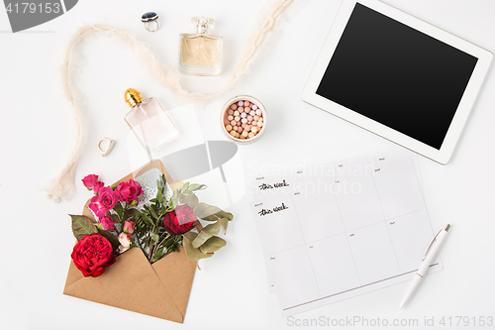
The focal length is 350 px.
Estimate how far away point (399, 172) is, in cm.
54.5
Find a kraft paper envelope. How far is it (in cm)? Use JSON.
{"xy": [139, 276], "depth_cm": 50.4}
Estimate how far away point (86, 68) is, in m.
0.536
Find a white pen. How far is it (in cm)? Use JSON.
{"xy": [426, 263], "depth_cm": 53.6}
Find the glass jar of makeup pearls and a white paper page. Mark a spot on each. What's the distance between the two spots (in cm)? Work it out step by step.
Glass jar of makeup pearls: at (244, 119), depth ≈ 51.2 cm
White paper page: at (336, 249), depth ≈ 53.6 cm
Gap across the image ≈ 23.9 cm
Depth gap = 53.6 - 51.2 = 2.4 cm
Distance = √(gap across the image² + depth gap²) = √(23.9² + 2.4²) = 24.0 cm
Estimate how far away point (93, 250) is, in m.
0.465
